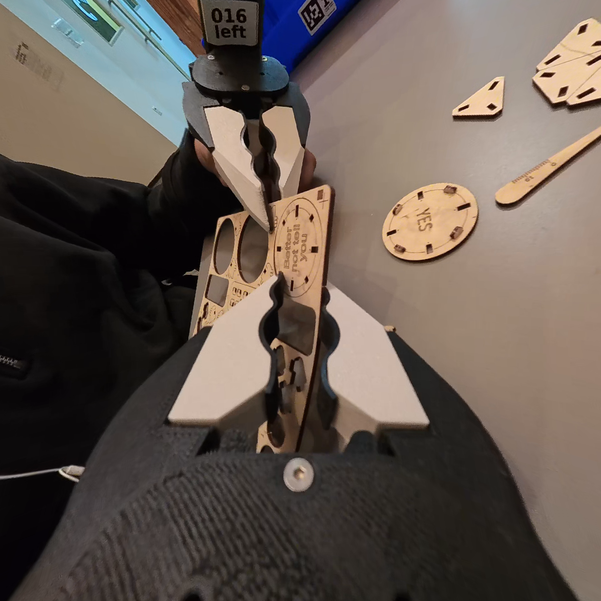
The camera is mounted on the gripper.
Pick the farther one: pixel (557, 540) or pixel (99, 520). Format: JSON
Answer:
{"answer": "pixel (557, 540)"}
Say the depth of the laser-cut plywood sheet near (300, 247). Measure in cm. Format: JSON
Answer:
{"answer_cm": 13.4}
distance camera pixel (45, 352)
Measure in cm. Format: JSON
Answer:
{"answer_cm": 21.7}
